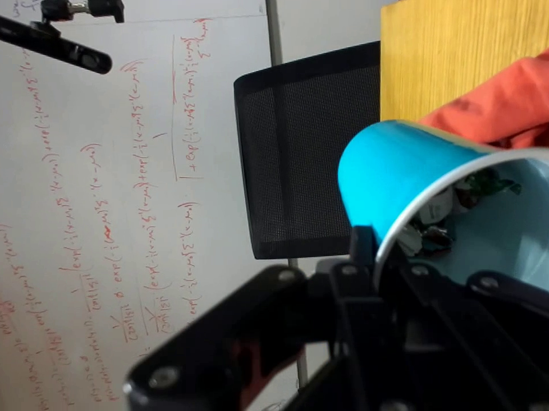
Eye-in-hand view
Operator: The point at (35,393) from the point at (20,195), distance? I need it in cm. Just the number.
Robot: 91.2
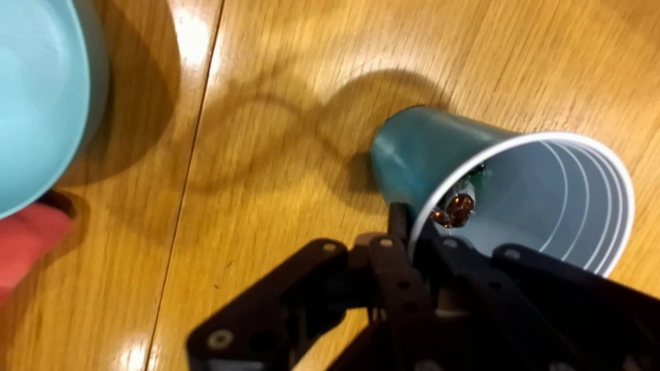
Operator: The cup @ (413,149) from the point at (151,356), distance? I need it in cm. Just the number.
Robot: 26.1
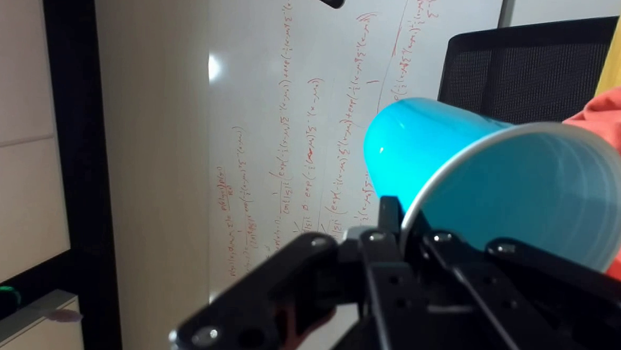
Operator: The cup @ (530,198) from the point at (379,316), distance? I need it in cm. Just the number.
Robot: 14.0
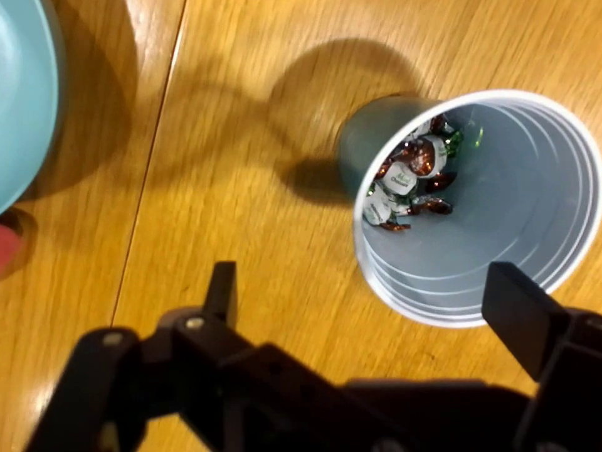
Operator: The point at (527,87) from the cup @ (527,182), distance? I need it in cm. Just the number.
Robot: 8.5
